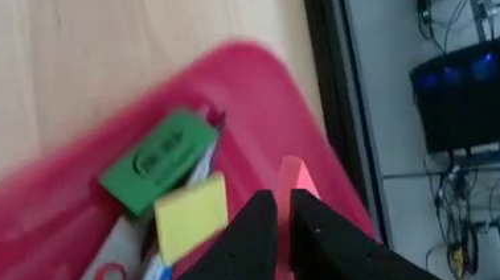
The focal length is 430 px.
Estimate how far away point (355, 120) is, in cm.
24.1
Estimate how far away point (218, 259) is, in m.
0.07
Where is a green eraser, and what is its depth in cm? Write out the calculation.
Pixel: (159, 161)
Edges: (119, 200), (207, 120)
Apparent size = √((207 - 119)² + (200 - 120)²) = 119 px
Physical size ≈ 4.6 cm
Depth = focal length · physical size / apparent size = 430 · 4.6 / 119 = 16.6 cm
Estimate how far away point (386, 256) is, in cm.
6.9
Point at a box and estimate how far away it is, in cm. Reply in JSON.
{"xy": [12, 238], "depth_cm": 13.3}
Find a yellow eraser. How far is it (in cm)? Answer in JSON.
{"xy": [192, 217], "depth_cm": 15.3}
